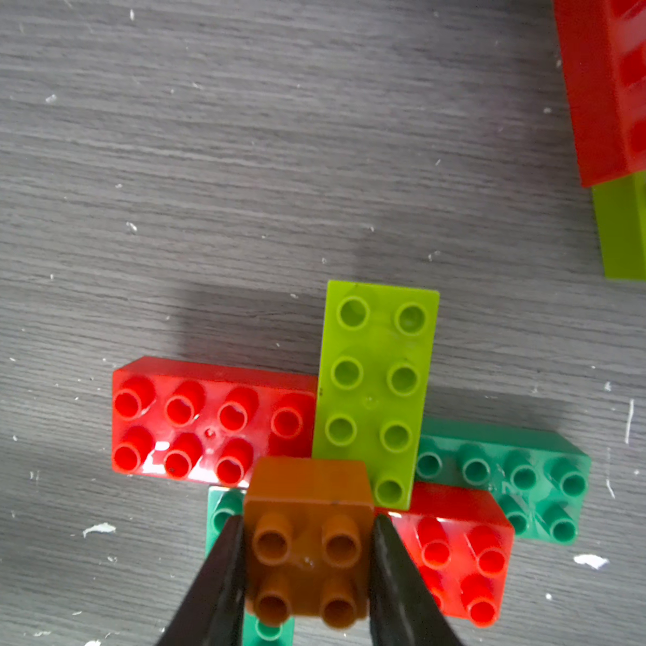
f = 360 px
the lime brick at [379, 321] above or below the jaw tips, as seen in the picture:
above
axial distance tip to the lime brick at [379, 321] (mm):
29
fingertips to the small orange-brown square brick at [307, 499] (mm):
17
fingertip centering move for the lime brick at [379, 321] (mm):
right 18, up 43
